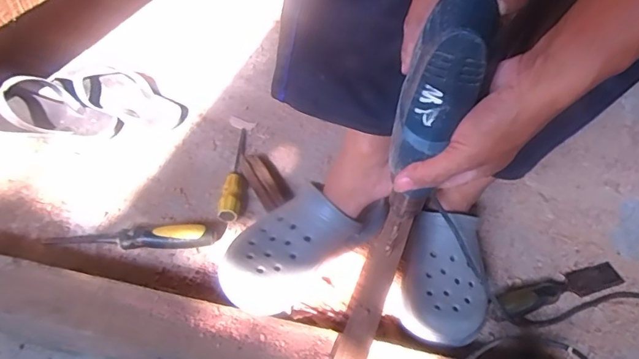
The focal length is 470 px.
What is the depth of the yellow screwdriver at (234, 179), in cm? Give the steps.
Edges: (245, 129), (219, 218)
True size parallel to the image plane ≈ 15.2 cm
Size in pixels = √((245 - 219)² + (218 - 129)²) = 93 px
Distance from the camera = focal length × true size / size in pixels = 470 × 15.2 / 93 = 76.8 cm
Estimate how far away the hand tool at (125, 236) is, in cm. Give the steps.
Edges: (42, 242), (224, 233)
True size parallel to the image plane ≈ 25.6 cm
Size in pixels = √((224 - 42)² + (242 - 233)²) = 182 px
Distance from the camera = focal length × true size / size in pixels = 470 × 25.6 / 182 = 66.1 cm
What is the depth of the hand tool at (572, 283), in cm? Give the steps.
Edges: (503, 306), (616, 271)
True size parallel to the image plane ≈ 17.1 cm
Size in pixels = √((616 - 503)² + (306 - 271)²) = 118 px
Distance from the camera = focal length × true size / size in pixels = 470 × 17.1 / 118 = 68.1 cm
